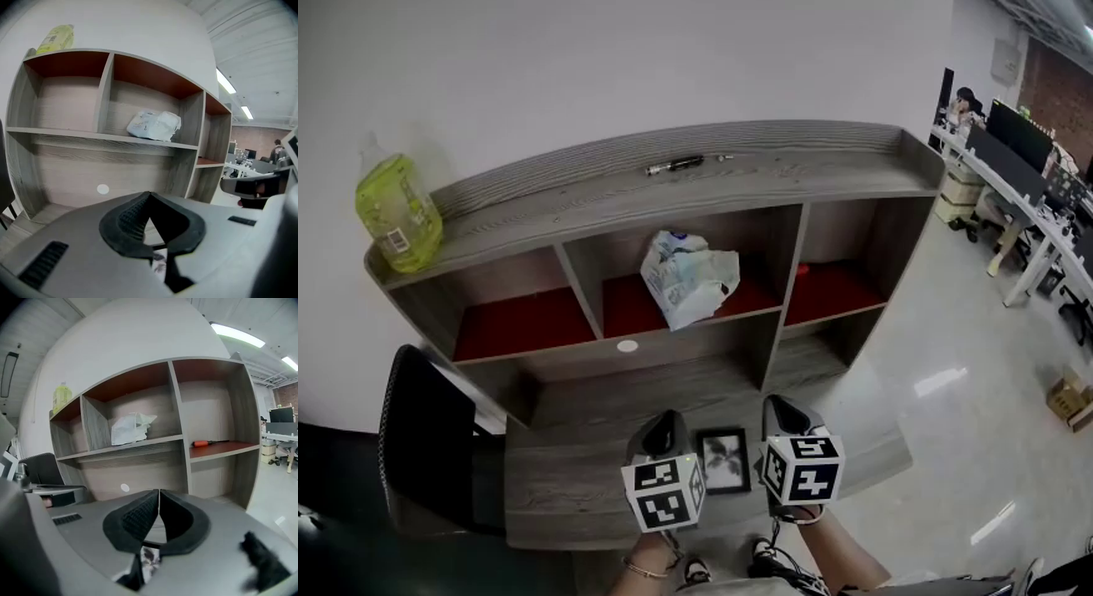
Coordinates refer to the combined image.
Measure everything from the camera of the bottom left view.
Estimate how far from the lens pixel x=199, y=427 is. Write numbers in words.
=> Three hundred three millimetres.
Estimate how far from the lens the red-handled screwdriver @ x=206, y=442 is. Write numbers in words.
=> Two hundred ninety-one millimetres.
Estimate how far from the lens pixel x=195, y=485 is. Write numbers in words.
=> Three hundred forty-nine millimetres.
Estimate how far from the lens pixel x=134, y=453 is. Write numbers in words.
=> Three hundred seventy millimetres.
